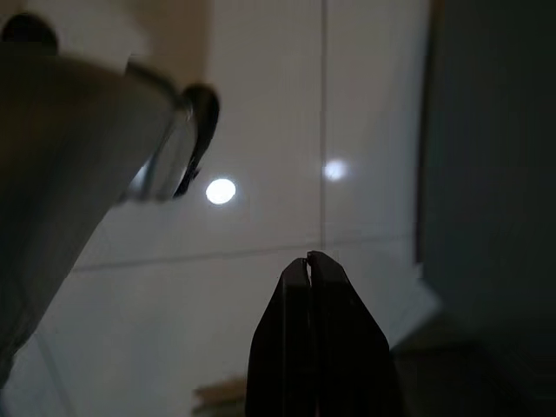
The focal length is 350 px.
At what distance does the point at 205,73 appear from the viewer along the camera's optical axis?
53.3 cm

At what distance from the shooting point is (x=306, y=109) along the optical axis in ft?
1.865

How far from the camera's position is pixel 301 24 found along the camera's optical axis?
53.3 cm

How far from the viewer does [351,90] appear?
56.5 cm

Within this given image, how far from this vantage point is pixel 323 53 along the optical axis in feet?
1.790

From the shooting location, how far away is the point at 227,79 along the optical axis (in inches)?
21.23

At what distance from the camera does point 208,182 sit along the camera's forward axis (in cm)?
58.4

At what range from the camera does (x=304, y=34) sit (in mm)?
537

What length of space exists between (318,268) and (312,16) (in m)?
0.532

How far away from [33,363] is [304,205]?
58.7 centimetres

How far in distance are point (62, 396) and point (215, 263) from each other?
16.36 inches

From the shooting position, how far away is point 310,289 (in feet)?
0.282

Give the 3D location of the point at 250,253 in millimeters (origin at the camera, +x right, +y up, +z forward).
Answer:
(-49, -88, 631)

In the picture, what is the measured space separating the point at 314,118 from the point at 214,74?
0.170m

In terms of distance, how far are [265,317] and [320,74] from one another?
0.533 m

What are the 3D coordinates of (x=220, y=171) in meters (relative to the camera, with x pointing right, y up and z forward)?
(-0.095, 0.053, 0.579)

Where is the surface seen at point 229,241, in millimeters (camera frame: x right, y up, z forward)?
(-85, -66, 621)
